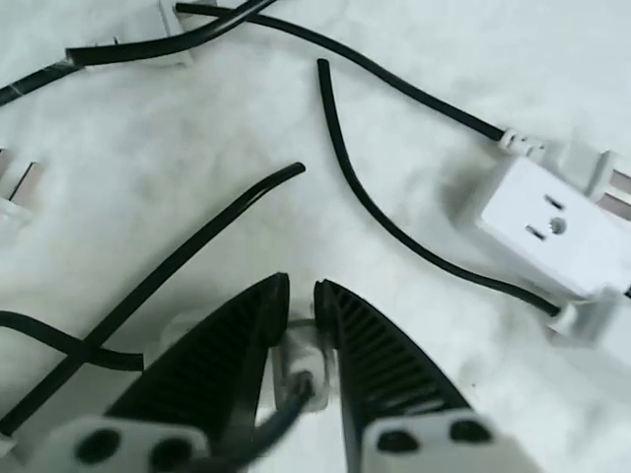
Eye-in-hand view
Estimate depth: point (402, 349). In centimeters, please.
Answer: 10.5
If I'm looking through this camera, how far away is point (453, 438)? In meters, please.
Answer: 0.076
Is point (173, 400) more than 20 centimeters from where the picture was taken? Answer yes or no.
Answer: no
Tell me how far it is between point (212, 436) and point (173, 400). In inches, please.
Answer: 0.5
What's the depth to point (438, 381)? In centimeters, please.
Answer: 9.5
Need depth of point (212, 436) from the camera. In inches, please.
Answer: 3.1
